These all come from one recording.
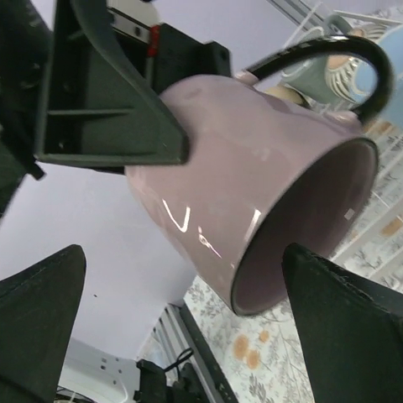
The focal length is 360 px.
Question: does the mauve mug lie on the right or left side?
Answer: right

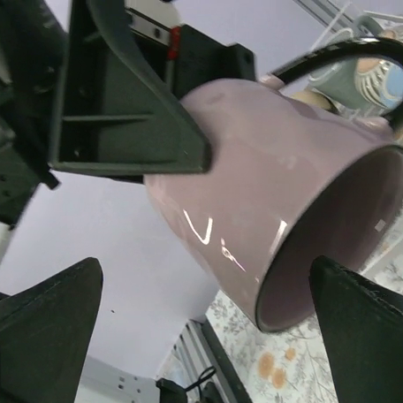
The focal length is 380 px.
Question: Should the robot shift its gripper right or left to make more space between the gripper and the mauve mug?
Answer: left

